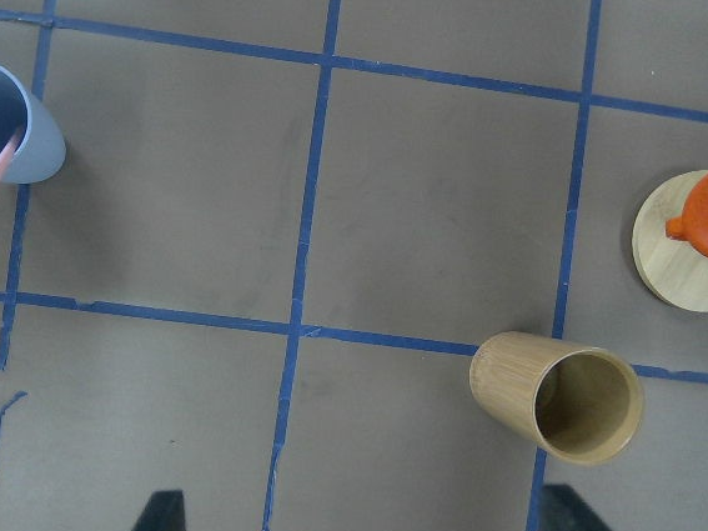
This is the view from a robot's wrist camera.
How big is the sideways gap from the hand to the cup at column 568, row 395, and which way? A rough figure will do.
202 millimetres to the right
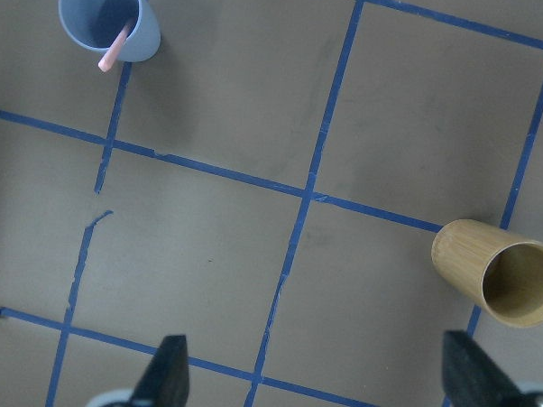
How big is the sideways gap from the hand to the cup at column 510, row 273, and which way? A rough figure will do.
240 millimetres to the right
